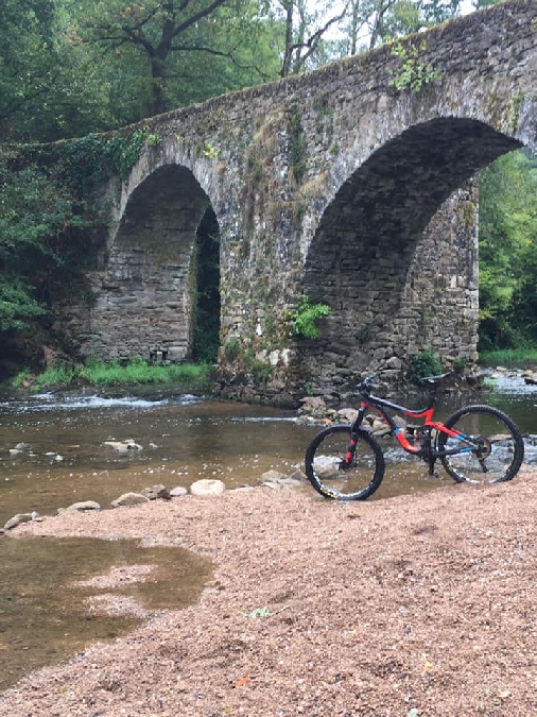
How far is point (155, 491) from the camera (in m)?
5.33
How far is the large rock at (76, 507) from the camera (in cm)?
500.4
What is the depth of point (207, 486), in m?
5.52
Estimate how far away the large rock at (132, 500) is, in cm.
517.6
